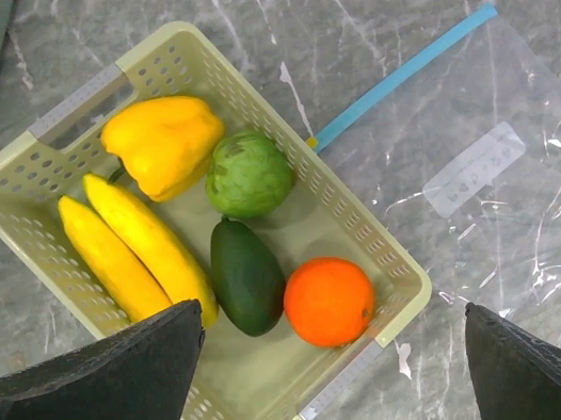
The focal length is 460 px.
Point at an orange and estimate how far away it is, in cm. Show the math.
Position in the image: (329, 302)
Edge pixels: (284, 302), (374, 302)
Span in pixels = 374 − 284 = 90 px
True span ≈ 7.3 cm
Depth = focal length × true span / span in pixels = 460 × 7.3 / 90 = 37.3 cm
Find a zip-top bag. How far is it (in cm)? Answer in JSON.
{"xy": [529, 204], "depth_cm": 46.5}
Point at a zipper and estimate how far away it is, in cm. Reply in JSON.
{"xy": [404, 73], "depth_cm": 46.0}
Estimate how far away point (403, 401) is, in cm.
43.2
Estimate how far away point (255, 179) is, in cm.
36.2
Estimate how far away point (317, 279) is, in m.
0.36
